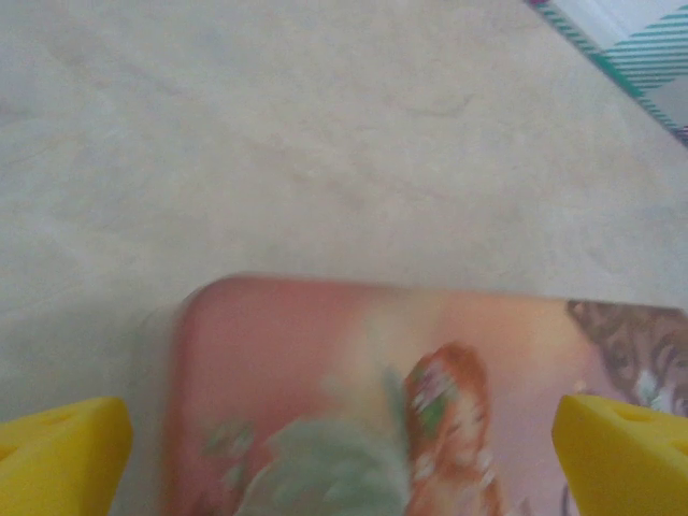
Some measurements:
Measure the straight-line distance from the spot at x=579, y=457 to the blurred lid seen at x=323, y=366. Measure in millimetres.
around 55 mm
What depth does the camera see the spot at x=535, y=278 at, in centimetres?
around 28.5 cm
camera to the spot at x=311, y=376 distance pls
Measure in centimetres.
around 9.2 cm
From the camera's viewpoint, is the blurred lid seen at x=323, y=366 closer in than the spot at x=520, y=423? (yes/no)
yes
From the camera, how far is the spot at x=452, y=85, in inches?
around 10.6 in
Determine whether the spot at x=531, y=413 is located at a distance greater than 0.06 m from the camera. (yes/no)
yes
